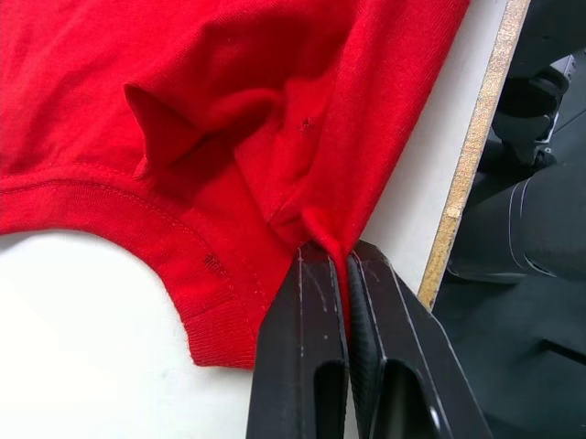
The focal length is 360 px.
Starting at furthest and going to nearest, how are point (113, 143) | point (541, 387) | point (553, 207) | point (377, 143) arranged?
point (541, 387), point (553, 207), point (113, 143), point (377, 143)

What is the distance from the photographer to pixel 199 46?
0.092 metres

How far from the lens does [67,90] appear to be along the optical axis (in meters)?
0.132

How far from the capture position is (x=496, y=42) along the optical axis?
106mm

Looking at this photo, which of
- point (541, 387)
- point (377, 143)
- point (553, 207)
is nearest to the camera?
point (377, 143)

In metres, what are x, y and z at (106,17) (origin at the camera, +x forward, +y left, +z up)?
(0.137, 0.072, 0.077)

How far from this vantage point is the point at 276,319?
6.4cm

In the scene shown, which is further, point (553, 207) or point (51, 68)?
point (553, 207)

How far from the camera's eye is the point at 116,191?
4.50 inches

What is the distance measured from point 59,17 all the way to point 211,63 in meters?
0.102

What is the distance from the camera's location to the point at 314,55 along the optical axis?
99 mm

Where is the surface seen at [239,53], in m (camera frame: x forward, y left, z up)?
(0.096, 0.014, 0.044)

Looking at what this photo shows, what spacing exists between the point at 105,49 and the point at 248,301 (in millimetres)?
108

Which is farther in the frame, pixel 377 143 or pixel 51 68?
pixel 51 68

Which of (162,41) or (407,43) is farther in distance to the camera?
(162,41)

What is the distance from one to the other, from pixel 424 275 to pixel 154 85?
8.7cm

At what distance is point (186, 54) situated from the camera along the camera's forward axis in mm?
92

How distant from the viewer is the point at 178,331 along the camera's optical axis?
111 mm

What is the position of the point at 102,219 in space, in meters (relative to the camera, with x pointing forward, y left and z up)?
(0.115, 0.062, 0.000)

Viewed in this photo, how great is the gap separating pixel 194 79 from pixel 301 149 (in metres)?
0.034

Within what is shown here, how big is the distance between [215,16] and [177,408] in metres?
0.111

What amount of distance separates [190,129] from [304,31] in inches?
1.64

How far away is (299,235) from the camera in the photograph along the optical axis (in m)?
0.094
